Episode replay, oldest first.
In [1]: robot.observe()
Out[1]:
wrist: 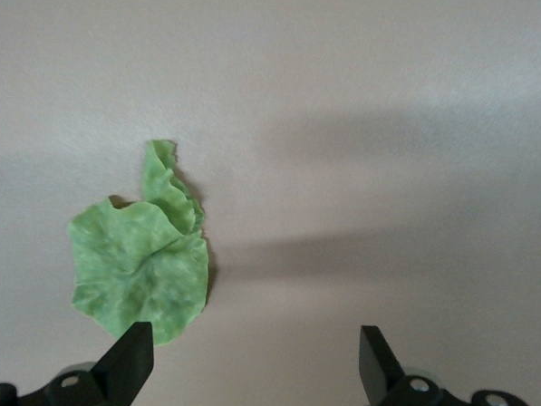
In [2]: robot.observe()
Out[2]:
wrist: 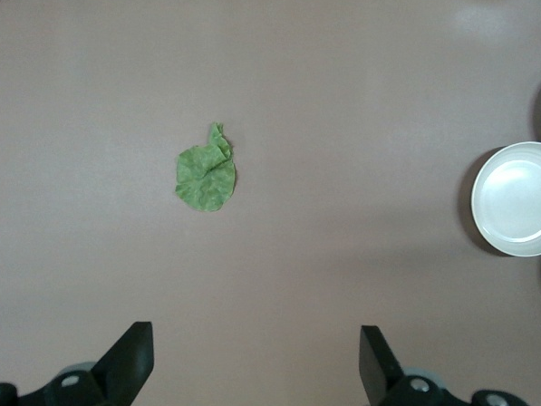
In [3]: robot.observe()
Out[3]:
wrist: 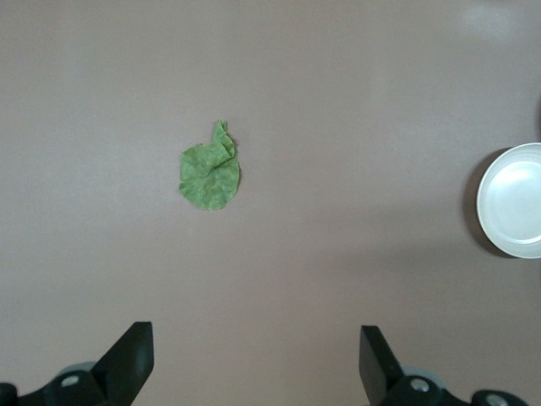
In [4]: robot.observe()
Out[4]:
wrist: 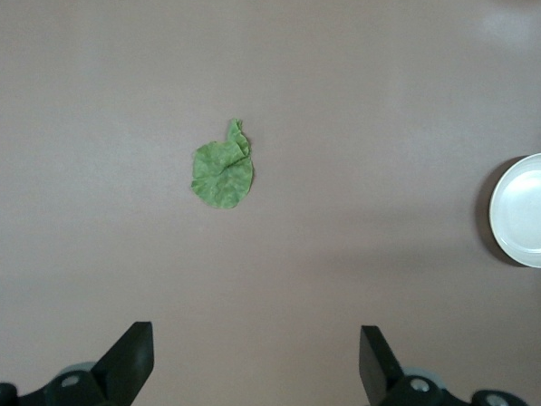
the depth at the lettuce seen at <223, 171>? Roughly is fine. 24 inches
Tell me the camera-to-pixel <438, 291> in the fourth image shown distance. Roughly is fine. 24 inches
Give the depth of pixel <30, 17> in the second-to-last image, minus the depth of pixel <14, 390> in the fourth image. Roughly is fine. 19 inches
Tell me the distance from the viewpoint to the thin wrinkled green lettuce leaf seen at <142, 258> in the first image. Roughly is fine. 10 inches
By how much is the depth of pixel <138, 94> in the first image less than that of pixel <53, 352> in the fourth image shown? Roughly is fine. 15 inches
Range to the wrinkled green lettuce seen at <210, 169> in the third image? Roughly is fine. 23 inches
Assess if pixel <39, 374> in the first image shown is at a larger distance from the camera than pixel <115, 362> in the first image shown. yep
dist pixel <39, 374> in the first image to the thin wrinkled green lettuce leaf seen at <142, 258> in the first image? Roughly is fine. 6 inches
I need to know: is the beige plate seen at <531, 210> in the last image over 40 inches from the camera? nope
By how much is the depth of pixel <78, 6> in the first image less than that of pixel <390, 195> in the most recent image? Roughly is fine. 15 inches
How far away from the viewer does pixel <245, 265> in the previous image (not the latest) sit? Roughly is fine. 24 inches
